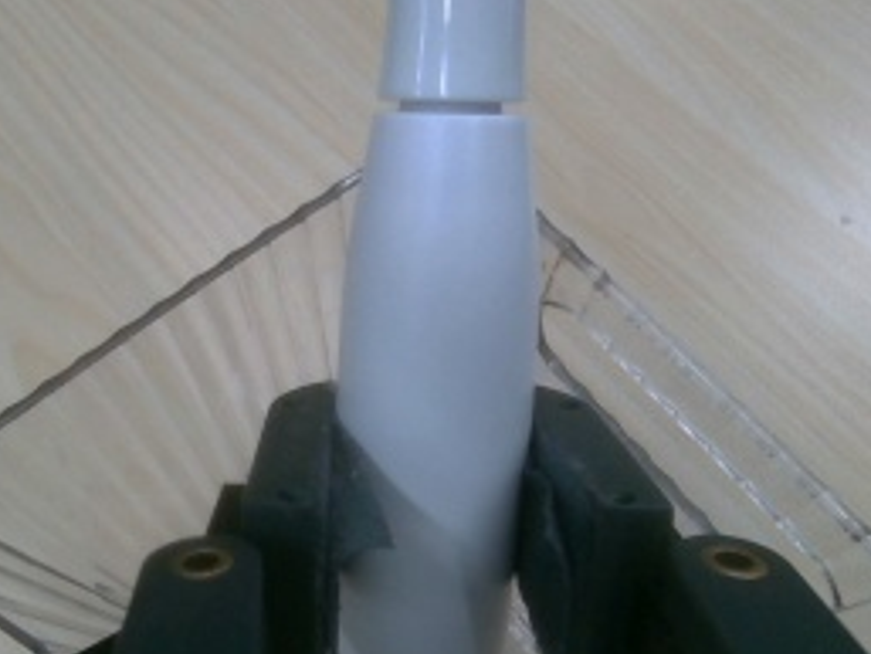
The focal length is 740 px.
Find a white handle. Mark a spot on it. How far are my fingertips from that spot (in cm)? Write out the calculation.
Where the fingertips would meet: at (412, 435), depth ≈ 11.2 cm
White handle: at (435, 364), depth ≈ 8.3 cm
Forward = object depth - fingertip depth = 8.3 - 11.2 = -2.9 cm
Right of the fingertips ≈ 0.0 cm
Down from the fingertips ≈ -1.0 cm
Straight-line distance = sqrt(forward^2 + right^2 + down^2) = sqrt((-2.9)^2 + 0.0^2 + (-1.0)^2) = 3.1 cm
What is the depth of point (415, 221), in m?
0.081
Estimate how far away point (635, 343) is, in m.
0.222
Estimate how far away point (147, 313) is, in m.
0.228
